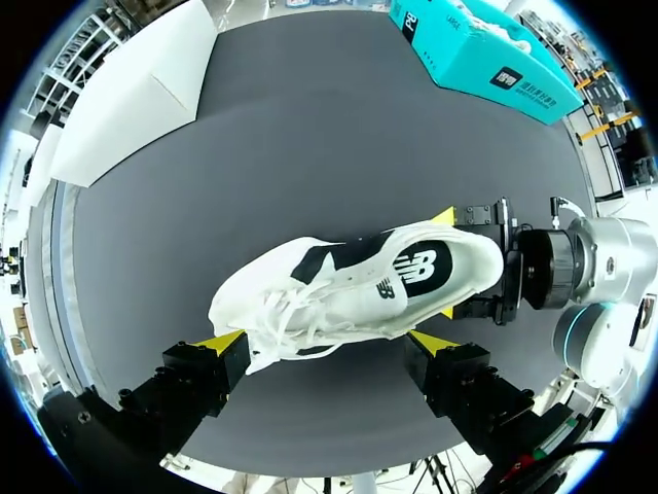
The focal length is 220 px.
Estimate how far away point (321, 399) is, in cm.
24.9
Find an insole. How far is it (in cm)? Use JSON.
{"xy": [424, 267], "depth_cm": 21.0}
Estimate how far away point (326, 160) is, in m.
0.253
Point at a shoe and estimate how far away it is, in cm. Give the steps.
Location: (314, 292)
Edges: (344, 243), (369, 339)
Span in pixels = √((369 - 344)² + (339 - 243)²) = 99 px
Actual span ≈ 8.6 cm
Distance from the camera = focal length · actual span / span in pixels = 220 · 8.6 / 99 = 19.1 cm
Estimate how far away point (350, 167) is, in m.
0.252
